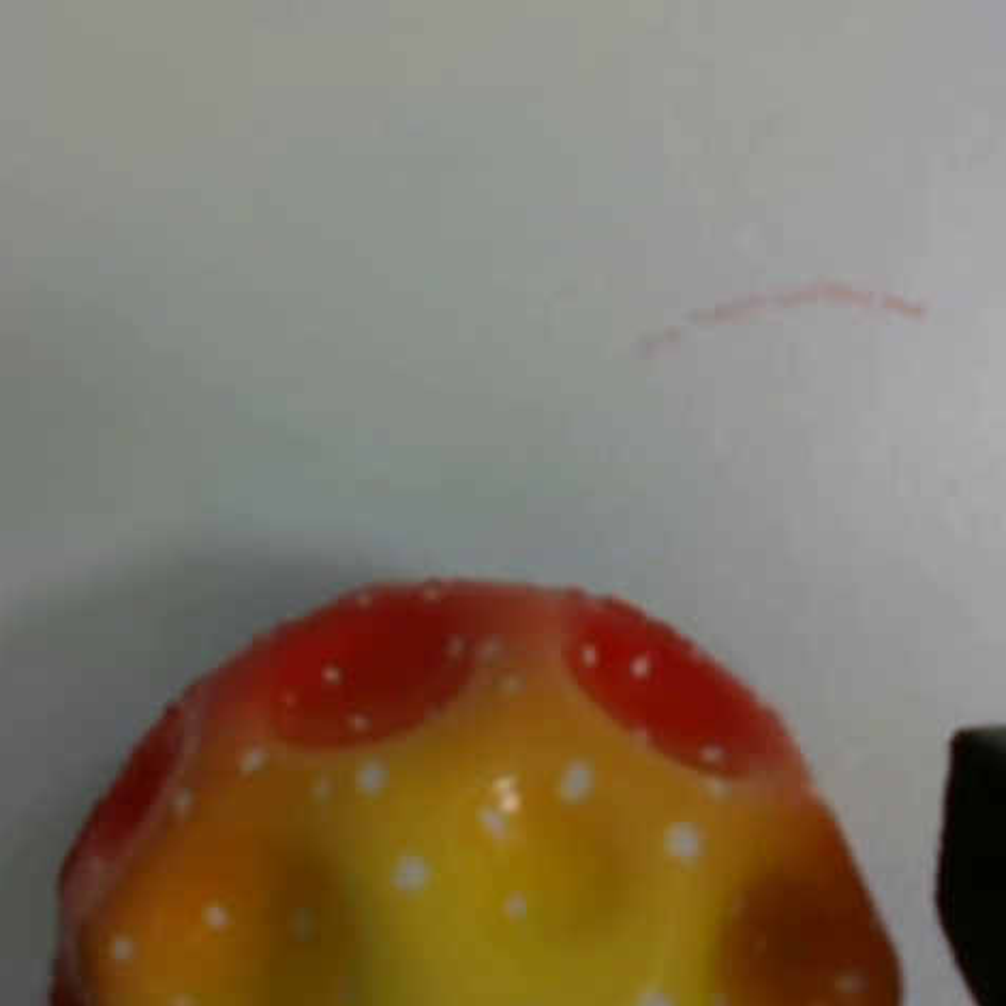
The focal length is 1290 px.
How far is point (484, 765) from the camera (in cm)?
8.1
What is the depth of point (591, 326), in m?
0.136
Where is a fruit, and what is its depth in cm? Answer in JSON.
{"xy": [476, 837], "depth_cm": 7.9}
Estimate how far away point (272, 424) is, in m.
0.135
